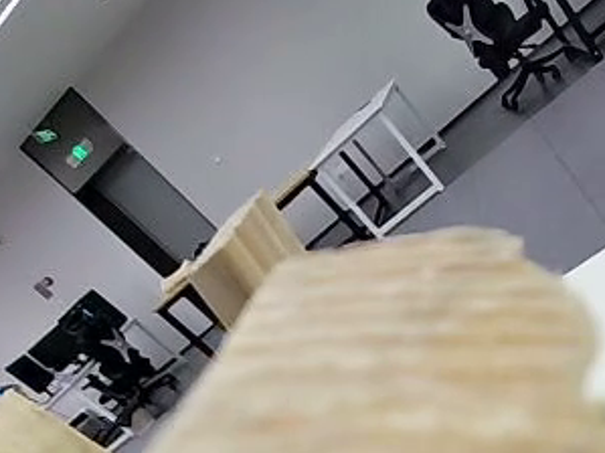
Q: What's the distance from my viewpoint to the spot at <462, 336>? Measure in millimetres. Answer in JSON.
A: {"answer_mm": 76}
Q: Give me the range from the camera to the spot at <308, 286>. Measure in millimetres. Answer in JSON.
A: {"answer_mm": 94}
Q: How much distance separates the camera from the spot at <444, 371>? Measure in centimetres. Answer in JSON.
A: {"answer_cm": 6.9}
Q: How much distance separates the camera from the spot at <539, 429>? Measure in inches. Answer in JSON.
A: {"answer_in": 2.3}
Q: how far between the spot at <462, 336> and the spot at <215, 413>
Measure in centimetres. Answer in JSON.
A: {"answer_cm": 3.1}
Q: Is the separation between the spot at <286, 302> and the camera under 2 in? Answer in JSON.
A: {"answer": false}
